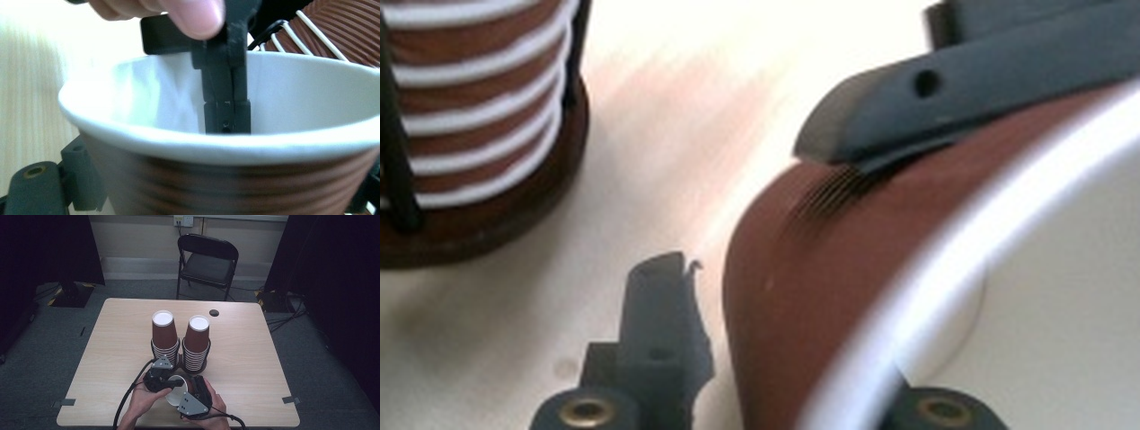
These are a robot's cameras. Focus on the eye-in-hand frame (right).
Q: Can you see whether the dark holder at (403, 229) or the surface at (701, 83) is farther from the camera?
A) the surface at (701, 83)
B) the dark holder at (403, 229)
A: A
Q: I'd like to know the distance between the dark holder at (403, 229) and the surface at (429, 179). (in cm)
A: 1.5 centimetres.
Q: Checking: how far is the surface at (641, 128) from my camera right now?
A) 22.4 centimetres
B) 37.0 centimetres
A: A
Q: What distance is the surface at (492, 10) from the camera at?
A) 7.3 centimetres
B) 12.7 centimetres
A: B
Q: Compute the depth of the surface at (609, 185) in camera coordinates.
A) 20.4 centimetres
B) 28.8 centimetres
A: A
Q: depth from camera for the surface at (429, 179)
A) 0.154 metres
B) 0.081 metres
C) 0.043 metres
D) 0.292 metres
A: A
